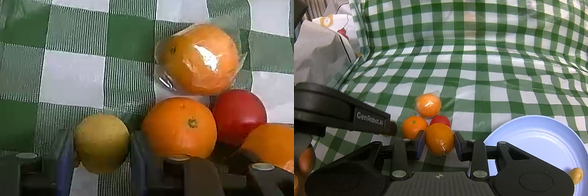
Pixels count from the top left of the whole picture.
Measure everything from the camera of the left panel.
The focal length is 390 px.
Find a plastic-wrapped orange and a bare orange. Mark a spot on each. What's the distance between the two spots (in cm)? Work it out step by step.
Plastic-wrapped orange: pixel (197, 58), depth ≈ 18.9 cm
Bare orange: pixel (180, 128), depth ≈ 17.6 cm
Offset in the image plane ≈ 3.4 cm
Depth offset = 18.9 − 17.6 = 1.3 cm
Straight-line distance = √(offset in the image plane² + depth offset²) = √(3.4² + 1.3²) = 3.6 cm
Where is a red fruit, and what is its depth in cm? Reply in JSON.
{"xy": [239, 117], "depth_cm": 19.0}
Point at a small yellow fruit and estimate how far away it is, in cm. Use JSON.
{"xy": [102, 142], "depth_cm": 13.7}
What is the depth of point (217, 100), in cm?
20.0
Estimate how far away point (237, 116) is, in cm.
19.0
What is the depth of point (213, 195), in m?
0.08
